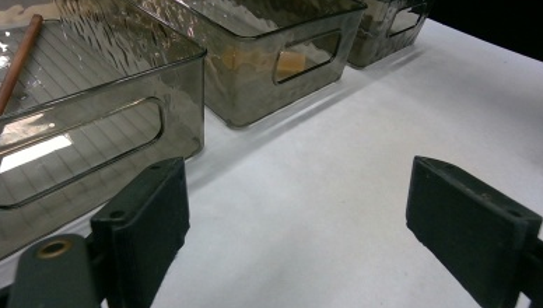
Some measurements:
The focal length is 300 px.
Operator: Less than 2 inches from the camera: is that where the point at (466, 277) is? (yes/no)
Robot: no
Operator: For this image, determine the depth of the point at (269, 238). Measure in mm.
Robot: Approximately 178 millimeters.
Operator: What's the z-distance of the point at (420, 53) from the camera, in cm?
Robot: The camera is 40.4 centimeters from the point at (420, 53).
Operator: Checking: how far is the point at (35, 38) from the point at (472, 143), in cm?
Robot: It comes to 41.8 centimeters.
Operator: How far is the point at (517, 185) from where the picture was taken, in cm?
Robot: 24.3 centimeters, roughly.
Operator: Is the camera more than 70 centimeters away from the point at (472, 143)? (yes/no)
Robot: no
